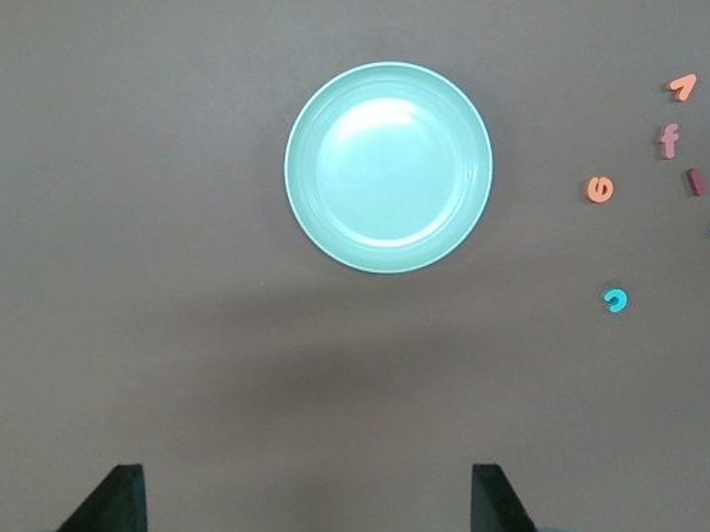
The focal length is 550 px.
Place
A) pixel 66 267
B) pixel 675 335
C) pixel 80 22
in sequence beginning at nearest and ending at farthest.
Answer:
pixel 80 22
pixel 66 267
pixel 675 335

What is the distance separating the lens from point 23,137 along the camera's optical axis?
1.735 ft

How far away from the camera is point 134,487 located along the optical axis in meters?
0.14

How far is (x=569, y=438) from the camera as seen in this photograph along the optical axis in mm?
611

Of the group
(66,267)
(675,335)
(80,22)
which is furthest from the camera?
(675,335)

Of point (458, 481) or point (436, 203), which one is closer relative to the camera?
point (436, 203)

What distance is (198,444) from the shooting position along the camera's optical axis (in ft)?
1.95

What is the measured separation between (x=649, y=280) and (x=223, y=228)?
0.44m

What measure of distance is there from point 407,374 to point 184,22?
16.28 inches

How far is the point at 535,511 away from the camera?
62.7cm

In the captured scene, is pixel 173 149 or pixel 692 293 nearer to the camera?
pixel 173 149

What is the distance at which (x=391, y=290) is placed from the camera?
57.1 centimetres

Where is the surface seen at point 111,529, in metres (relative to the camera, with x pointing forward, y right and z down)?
(0.128, -0.057, 0.062)

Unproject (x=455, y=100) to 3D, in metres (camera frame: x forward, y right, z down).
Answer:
(0.518, 0.094, -0.155)

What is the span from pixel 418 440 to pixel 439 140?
319 millimetres

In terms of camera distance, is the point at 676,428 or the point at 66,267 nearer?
the point at 66,267

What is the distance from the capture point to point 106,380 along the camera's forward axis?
578mm

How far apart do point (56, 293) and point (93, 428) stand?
152 mm

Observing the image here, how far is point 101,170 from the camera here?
0.54 meters

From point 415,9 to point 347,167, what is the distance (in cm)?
16.1

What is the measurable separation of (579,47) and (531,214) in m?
0.17

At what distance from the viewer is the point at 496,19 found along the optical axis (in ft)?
1.73

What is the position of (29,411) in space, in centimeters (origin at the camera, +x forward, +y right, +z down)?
(58.1, -34.9, 15.6)
